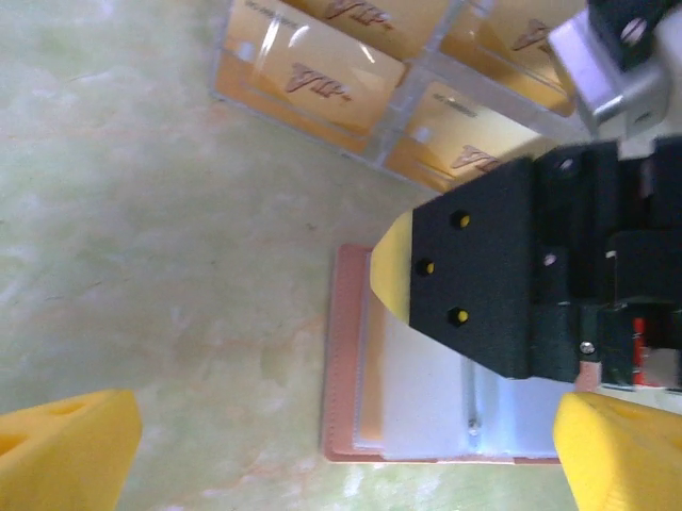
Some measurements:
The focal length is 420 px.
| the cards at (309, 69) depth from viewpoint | 21 centimetres |
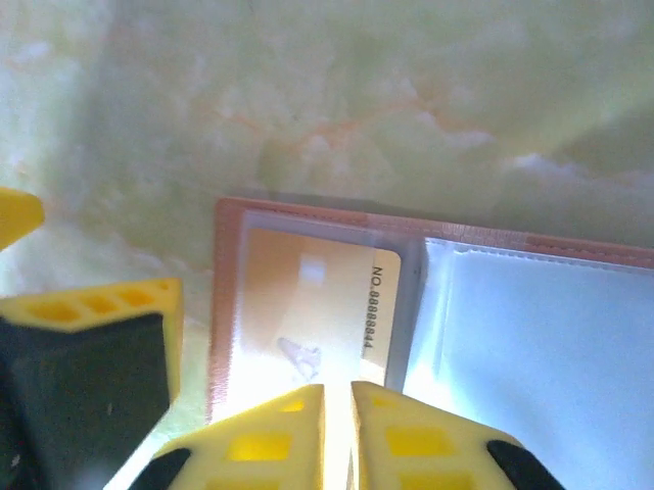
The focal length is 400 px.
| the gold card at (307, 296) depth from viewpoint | 13 centimetres |
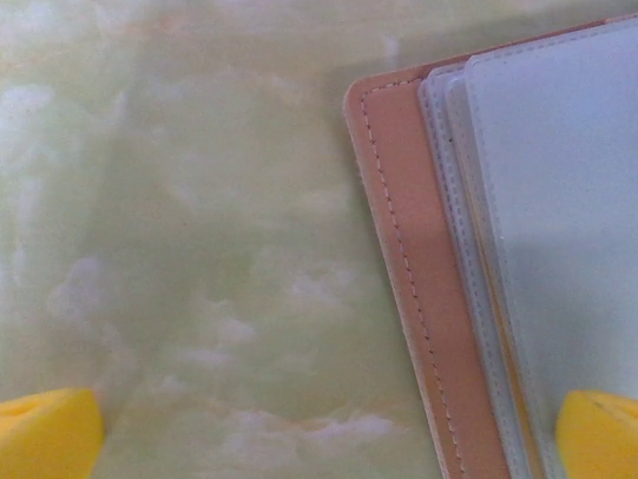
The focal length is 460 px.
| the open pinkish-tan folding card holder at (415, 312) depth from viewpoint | 10 centimetres |
